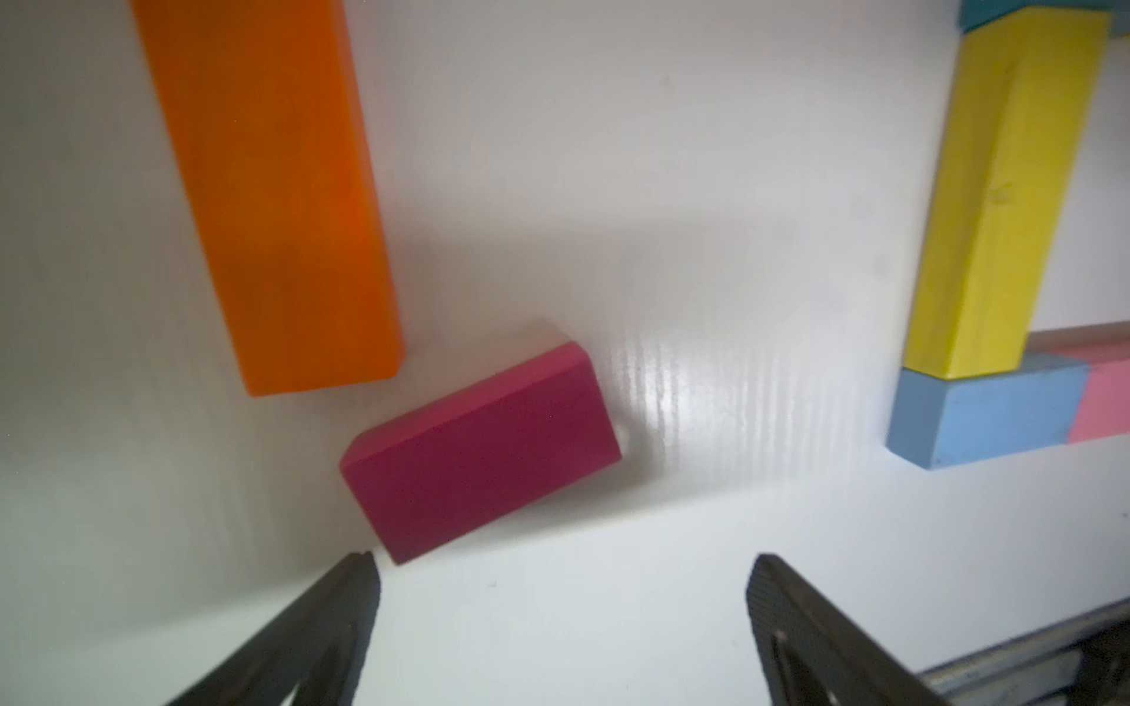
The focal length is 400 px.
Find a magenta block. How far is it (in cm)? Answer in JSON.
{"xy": [477, 454], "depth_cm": 9.1}
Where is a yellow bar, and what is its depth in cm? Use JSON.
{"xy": [1030, 60], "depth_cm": 9.7}
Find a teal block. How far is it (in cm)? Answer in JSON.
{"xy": [967, 420], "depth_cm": 12.3}
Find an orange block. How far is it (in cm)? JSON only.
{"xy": [249, 62], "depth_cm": 6.7}
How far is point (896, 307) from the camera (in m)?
0.124
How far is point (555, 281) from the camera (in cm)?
9.8
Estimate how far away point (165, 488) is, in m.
0.091
